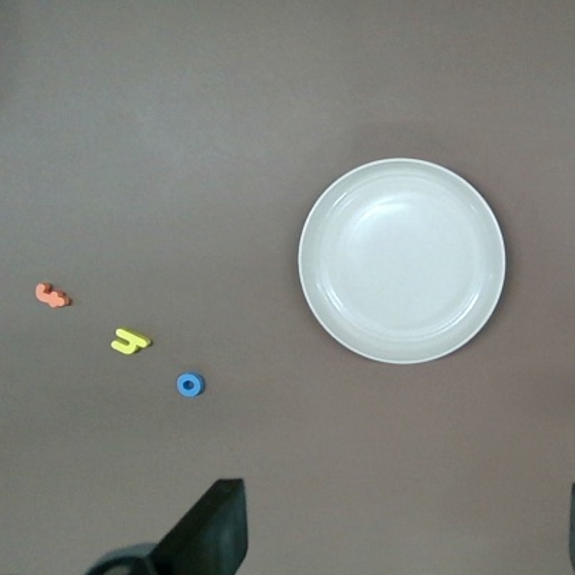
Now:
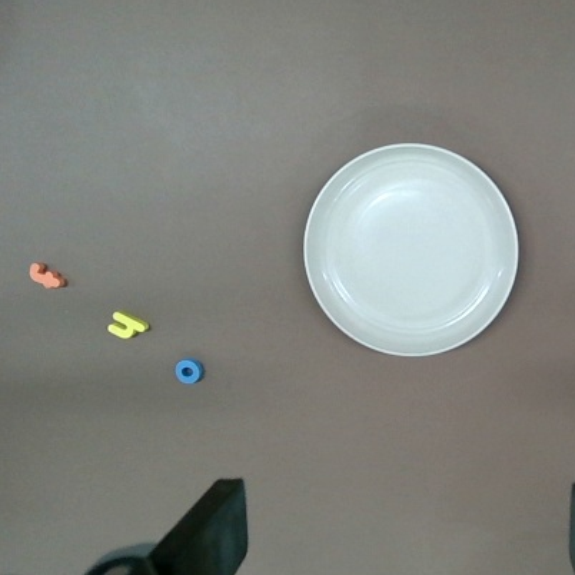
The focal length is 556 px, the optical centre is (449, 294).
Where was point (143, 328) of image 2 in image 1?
[145, 343]
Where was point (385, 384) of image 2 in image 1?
[381, 392]
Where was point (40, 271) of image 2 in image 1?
[46, 291]
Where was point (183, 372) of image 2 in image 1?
[185, 386]
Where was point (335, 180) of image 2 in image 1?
[327, 196]
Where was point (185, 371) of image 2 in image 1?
[186, 384]
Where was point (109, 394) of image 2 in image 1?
[113, 409]
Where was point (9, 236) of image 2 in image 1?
[16, 258]
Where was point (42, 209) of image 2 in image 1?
[47, 231]
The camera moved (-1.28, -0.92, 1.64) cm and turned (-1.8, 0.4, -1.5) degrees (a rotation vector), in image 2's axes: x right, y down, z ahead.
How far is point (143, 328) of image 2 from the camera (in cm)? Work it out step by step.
Match in image 1: (145, 343)
Lens distortion: small
Without the rotation = (145, 343) rotated by (1.8, -0.4, 1.5) degrees = (140, 318)
Shift in y = 318 - 328 = -10 px
Pixels from centre = 318 - 294 = 24 px
Depth = (focal length × move down - pixels from centre × move ahead) / shift = (556 × (-0.92) - 24 × 1.64) / (-10) = (-511.52 - 39.36) / (-10) = -550.88 / (-10) = 55.1 cm
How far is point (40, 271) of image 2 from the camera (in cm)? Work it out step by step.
Match in image 1: (46, 291)
Lens distortion: too large to triangulate
Depth ≈ 54.2 cm
